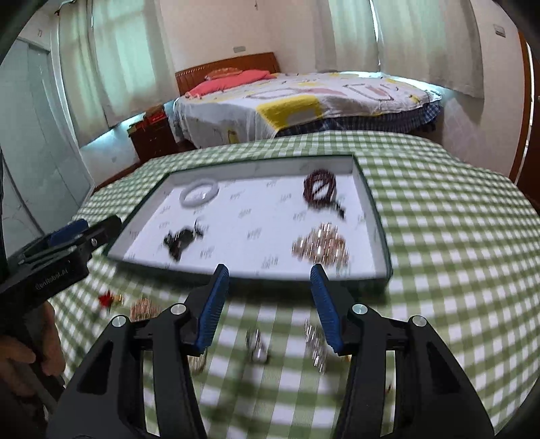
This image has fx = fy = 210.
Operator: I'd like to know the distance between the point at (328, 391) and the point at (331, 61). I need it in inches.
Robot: roughly 88.9 inches
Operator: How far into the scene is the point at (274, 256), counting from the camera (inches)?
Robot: roughly 8.4 inches
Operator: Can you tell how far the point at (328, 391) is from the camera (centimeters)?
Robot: roughly 10.7 centimeters
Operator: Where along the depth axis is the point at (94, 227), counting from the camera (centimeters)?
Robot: roughly 11.8 centimeters
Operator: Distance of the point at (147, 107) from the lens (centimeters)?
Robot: roughly 181.8 centimeters
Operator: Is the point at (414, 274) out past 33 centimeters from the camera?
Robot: no
